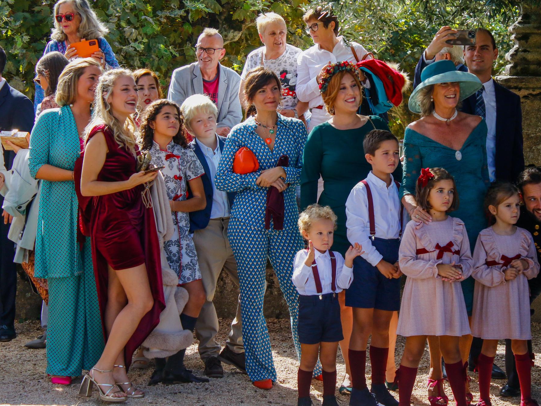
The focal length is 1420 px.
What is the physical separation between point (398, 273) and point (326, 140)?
107 centimetres

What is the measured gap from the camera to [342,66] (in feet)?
29.1

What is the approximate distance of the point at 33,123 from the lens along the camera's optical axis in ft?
38.0

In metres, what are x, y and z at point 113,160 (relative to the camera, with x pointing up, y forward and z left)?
(0.25, 8.48, 0.94)

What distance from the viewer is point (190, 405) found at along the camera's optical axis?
8.33 m

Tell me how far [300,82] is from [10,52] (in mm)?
4441

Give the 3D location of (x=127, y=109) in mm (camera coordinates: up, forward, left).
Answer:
(571, 8634, 872)

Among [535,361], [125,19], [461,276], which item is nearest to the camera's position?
[461,276]

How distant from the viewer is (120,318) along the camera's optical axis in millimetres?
8431

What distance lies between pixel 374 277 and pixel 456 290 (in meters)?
0.52

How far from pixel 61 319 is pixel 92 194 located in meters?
1.18

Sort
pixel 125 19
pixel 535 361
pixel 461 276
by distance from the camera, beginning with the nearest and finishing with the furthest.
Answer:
pixel 461 276 < pixel 535 361 < pixel 125 19

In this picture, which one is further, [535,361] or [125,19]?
[125,19]

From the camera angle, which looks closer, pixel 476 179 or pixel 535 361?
pixel 476 179

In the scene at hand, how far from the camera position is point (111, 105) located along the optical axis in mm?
8619

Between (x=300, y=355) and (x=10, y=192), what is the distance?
8.33ft

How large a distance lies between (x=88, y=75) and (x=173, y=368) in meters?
1.96

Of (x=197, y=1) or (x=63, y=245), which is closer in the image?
(x=63, y=245)

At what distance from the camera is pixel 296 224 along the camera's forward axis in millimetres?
9273

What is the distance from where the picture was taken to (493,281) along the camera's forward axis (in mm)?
8209

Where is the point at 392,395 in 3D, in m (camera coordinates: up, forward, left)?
(-1.19, 8.73, -0.75)

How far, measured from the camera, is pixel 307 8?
16.2 metres

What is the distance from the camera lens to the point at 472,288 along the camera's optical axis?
8.53 metres
